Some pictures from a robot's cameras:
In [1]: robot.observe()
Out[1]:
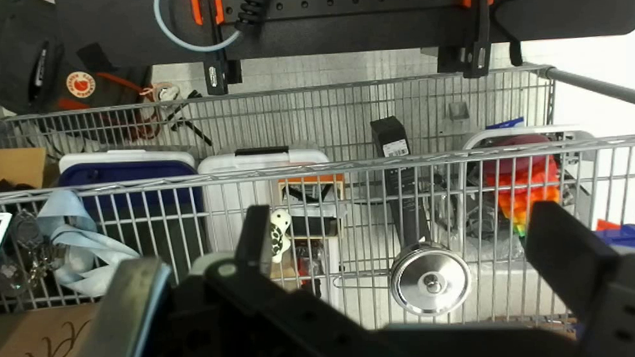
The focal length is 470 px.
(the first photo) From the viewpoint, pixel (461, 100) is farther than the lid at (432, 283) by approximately 61.3cm.
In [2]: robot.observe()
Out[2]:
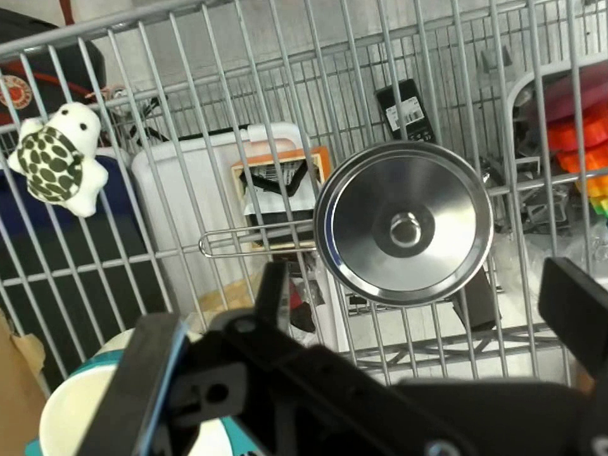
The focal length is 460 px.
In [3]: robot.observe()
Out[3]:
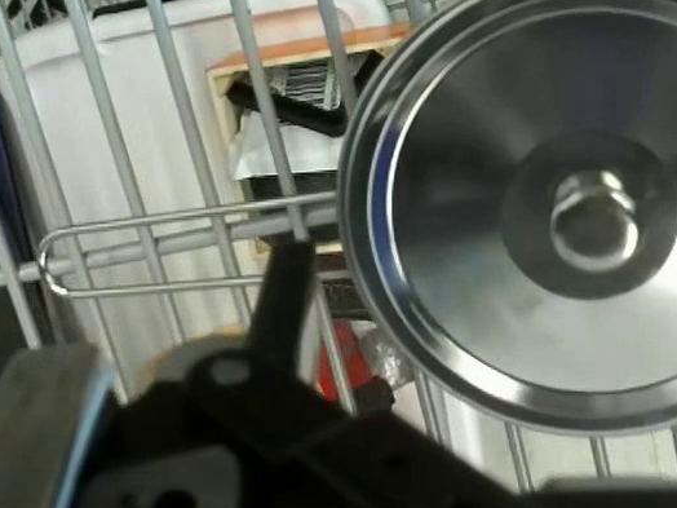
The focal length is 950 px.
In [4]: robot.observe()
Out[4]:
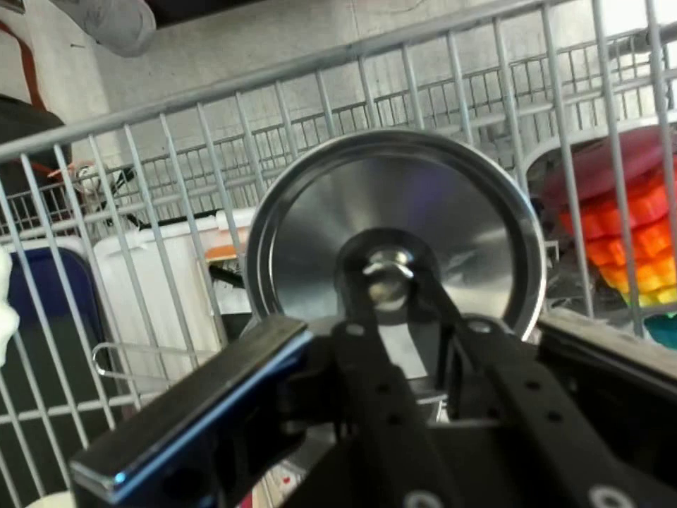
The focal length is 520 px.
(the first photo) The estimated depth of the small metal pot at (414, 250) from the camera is 60.6cm.
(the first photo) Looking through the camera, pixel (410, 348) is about 8.9cm away.
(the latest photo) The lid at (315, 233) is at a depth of 18.4cm.
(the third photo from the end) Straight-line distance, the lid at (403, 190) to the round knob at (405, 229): 2.4cm.
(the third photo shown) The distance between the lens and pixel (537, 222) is 20.8cm.
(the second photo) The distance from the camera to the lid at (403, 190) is 27.4cm.
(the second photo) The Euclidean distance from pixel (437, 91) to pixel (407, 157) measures 68.9cm.
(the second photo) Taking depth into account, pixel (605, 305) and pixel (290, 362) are 8.9cm apart.
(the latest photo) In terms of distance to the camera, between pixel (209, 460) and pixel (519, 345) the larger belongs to pixel (519, 345).
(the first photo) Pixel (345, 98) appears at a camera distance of 126.3cm.
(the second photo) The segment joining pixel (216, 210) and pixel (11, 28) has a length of 57.6cm.
